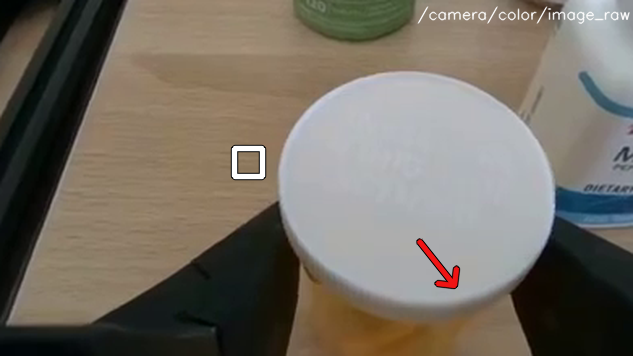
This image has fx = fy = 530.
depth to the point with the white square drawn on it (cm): 16.8
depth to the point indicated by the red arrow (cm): 7.6
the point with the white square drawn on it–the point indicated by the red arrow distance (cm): 10.3
